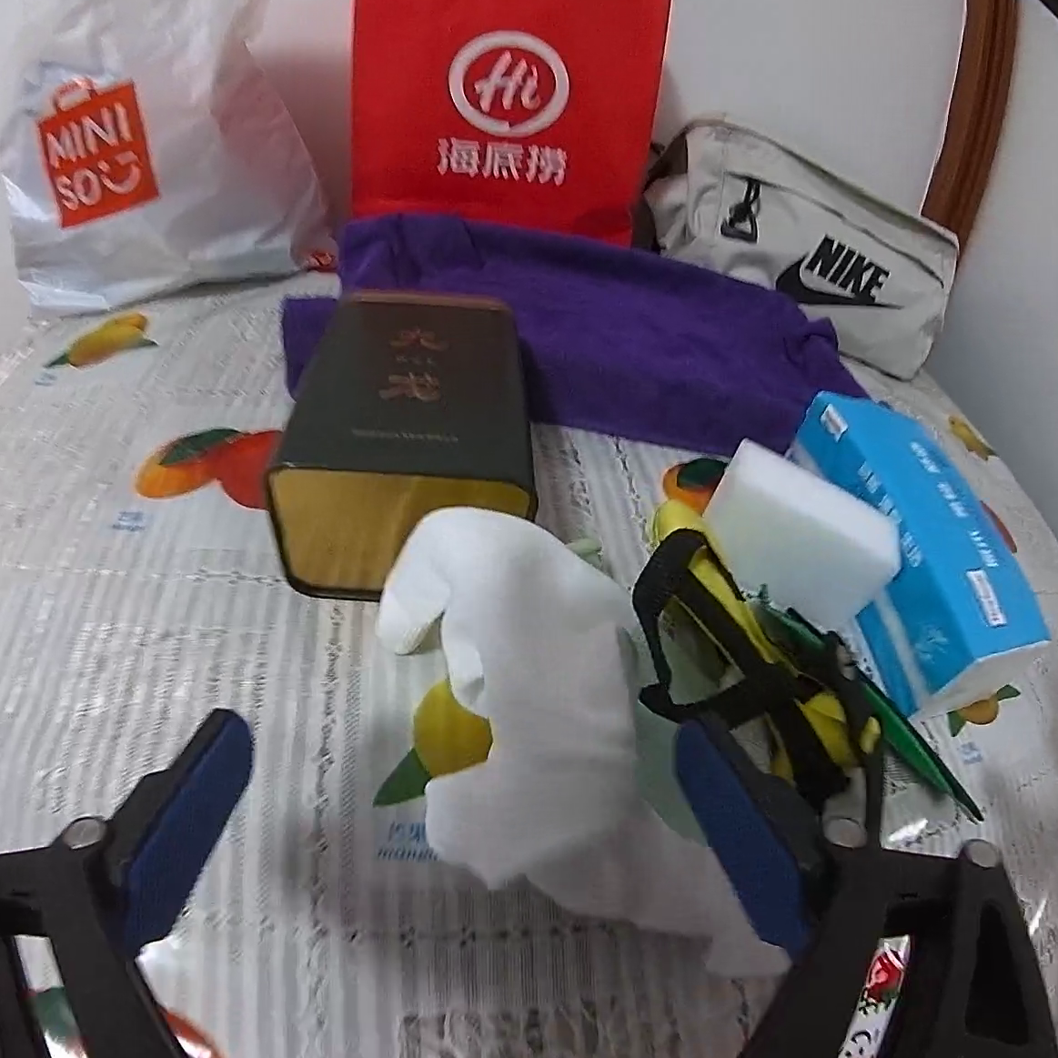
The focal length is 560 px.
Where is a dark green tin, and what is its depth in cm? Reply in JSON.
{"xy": [401, 441], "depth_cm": 16.3}
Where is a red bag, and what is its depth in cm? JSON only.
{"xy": [508, 83], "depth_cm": 28.8}
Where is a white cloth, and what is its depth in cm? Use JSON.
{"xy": [526, 702], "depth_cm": 11.8}
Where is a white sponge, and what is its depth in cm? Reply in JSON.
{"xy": [801, 530], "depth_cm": 18.6}
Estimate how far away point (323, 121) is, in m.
0.343
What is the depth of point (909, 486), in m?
0.194
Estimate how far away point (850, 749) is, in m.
0.122
